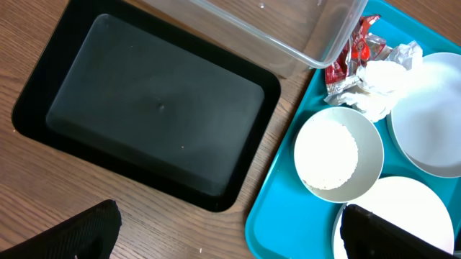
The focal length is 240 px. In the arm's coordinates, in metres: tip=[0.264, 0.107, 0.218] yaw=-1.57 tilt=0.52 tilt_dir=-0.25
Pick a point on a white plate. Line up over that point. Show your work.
White plate: at (425, 118)
Going straight down, the gripper lands at: (207, 163)
Gap right in the image ≈ 0.332 m
Gap up in the image ≈ 0.068 m
Image right, in the arm's axes = (cos(yaw), sin(yaw)) = (cos(-1.57), sin(-1.57)) = (0.001, -1.000)
Image up, in the arm's axes = (-sin(yaw), cos(yaw)) = (1.000, 0.001)
Move = gap right * image right + gap up * image up = 0.332 * (0.001, -1.000) + 0.068 * (1.000, 0.001) = (0.068, -0.332) m
Target = tip + move = (0.264, 0.107) + (0.068, -0.332) = (0.332, -0.225) m
Distance to move = sqrt(0.068^2 + (-0.332)^2) = 0.339 m
Lined up already (within 0.02 m)? 0.339 >= 0.02, so no
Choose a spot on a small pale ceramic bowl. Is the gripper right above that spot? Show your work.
Small pale ceramic bowl: at (362, 129)
Going straight down, the gripper lands at: (207, 163)
Gap right in the image ≈ 0.205 m
Gap up in the image ≈ 0.047 m
Image right, in the arm's axes = (cos(yaw), sin(yaw)) = (cos(-1.57), sin(-1.57)) = (0.001, -1.000)
Image up, in the arm's axes = (-sin(yaw), cos(yaw)) = (1.000, 0.001)
Move = gap right * image right + gap up * image up = 0.205 * (0.001, -1.000) + 0.047 * (1.000, 0.001) = (0.047, -0.205) m
Target = tip + move = (0.264, 0.107) + (0.047, -0.205) = (0.311, -0.098) m
Distance to move = sqrt(0.047^2 + (-0.205)^2) = 0.210 m
Lined up (within 0.02 m)? 0.210 >= 0.02, so no
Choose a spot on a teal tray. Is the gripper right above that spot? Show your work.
Teal tray: at (289, 227)
Going straight down, the gripper lands at: (207, 163)
Gap right in the image ≈ 0.115 m
Gap up in the image ≈ -0.091 m
Image right, in the arm's axes = (cos(yaw), sin(yaw)) = (cos(-1.57), sin(-1.57)) = (0.001, -1.000)
Image up, in the arm's axes = (-sin(yaw), cos(yaw)) = (1.000, 0.001)
Move = gap right * image right + gap up * image up = 0.115 * (0.001, -1.000) + (-0.091) * (1.000, 0.001) = (-0.091, -0.115) m
Target = tip + move = (0.264, 0.107) + (-0.091, -0.115) = (0.173, -0.008) m
Distance to move = sqrt((-0.091)^2 + (-0.115)^2) = 0.147 m
Lined up (within 0.02 m)? 0.147 >= 0.02, so no
